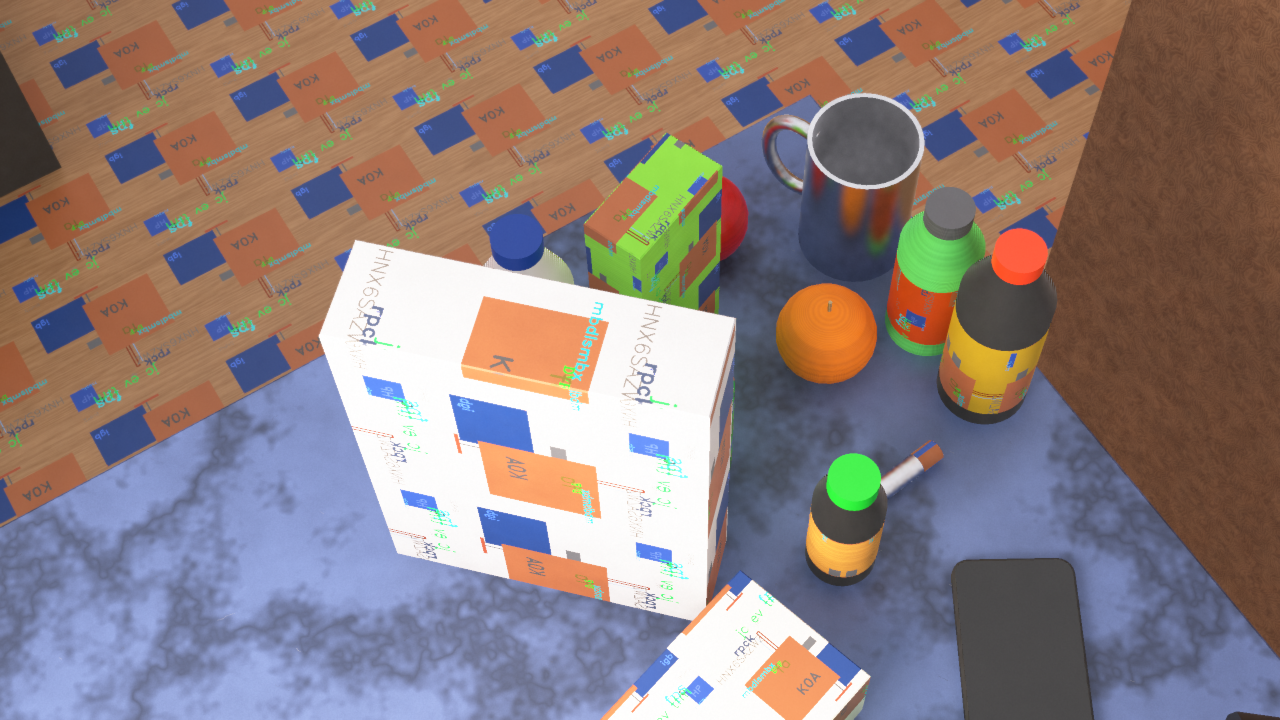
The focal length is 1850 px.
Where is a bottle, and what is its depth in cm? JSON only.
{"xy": [846, 521], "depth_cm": 106.4}
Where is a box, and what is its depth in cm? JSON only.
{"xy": [539, 425], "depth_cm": 93.9}
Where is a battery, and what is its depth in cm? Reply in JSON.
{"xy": [911, 468], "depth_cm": 116.1}
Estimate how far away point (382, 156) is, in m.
2.43
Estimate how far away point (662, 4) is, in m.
2.54
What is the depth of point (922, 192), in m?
2.38
